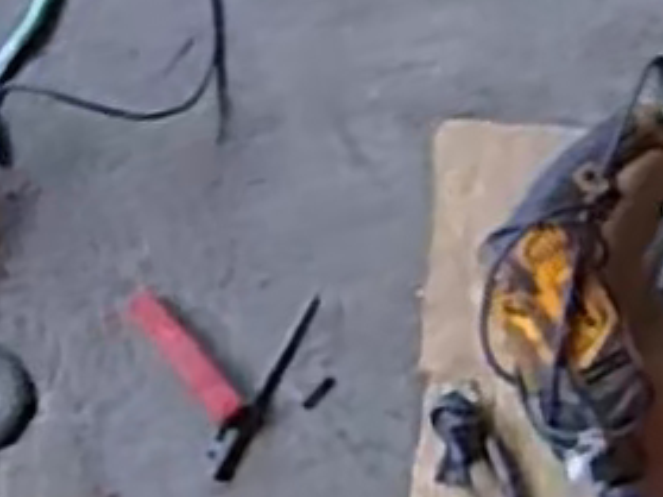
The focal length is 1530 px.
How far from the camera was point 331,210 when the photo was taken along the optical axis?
1277 mm

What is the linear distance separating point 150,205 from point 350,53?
217 mm

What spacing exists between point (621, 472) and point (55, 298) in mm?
472

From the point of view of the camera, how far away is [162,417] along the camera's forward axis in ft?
4.072

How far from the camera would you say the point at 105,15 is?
51.07 inches

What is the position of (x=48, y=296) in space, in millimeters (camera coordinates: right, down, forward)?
(-230, 38, 1258)

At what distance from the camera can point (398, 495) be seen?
1221 mm

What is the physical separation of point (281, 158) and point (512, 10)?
0.239 m

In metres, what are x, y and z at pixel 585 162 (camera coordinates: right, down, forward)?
(0.206, -0.069, 1.234)

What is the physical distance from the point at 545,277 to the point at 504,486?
168 mm

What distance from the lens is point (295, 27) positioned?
1325 mm

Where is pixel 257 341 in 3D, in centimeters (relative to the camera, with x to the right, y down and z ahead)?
(-6.0, 7.5, 125.4)

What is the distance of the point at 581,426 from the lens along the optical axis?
116.5 cm

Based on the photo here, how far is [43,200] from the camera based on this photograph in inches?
49.83

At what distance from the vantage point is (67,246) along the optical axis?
1.264 metres

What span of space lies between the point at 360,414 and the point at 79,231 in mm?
274

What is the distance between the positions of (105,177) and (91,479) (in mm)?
244

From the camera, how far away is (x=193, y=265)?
1267 millimetres
